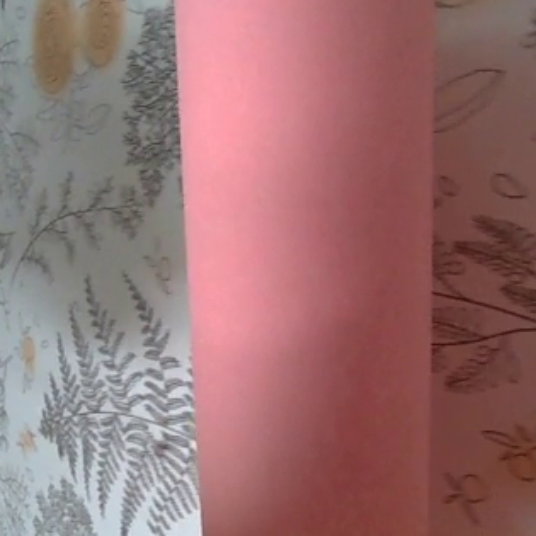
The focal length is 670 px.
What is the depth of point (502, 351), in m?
0.123
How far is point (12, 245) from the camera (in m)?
0.304
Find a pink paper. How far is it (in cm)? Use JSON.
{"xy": [302, 38], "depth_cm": 4.8}
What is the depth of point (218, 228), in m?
0.052
